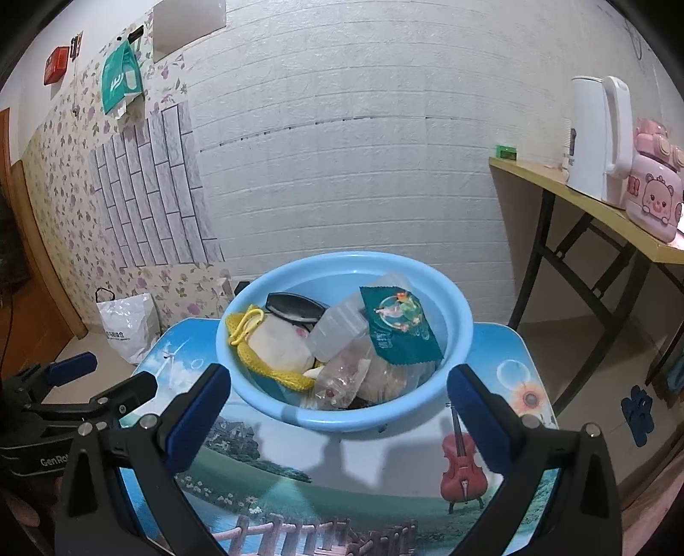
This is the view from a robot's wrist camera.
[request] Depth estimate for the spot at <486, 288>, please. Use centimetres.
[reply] About 84.2 centimetres.
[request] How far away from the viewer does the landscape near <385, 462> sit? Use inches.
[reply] Depth: 8.0 inches.
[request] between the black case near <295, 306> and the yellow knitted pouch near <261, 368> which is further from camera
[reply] The black case, I'd say.
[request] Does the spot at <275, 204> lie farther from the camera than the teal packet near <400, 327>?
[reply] Yes.
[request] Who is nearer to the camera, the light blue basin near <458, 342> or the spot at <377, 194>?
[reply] It looks like the light blue basin near <458, 342> is nearer.
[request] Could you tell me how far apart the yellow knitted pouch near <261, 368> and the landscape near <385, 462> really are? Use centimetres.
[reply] It's about 14.3 centimetres.
